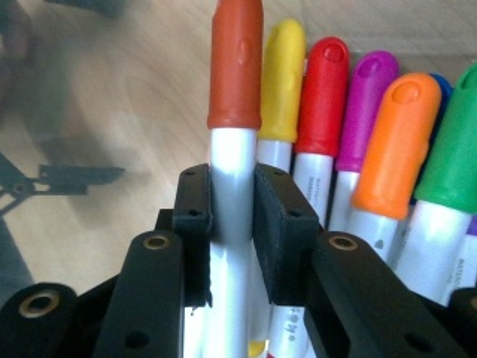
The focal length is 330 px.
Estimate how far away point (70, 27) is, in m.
0.20
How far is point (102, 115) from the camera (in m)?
0.19
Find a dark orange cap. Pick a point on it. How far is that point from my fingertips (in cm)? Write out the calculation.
Where the fingertips would meet: pixel (224, 197), depth ~ 11.2 cm
Dark orange cap: pixel (237, 67), depth ~ 9.7 cm
Forward = object depth - fingertip depth = 9.7 - 11.2 = -1.5 cm
Right of the fingertips ~ 0.3 cm
Down from the fingertips ~ -4.0 cm
Straight-line distance = sqrt(forward**2 + right**2 + down**2) = sqrt((-1.5)**2 + 0.3**2 + (-4.0)**2) = 4.3 cm
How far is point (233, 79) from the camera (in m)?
0.10
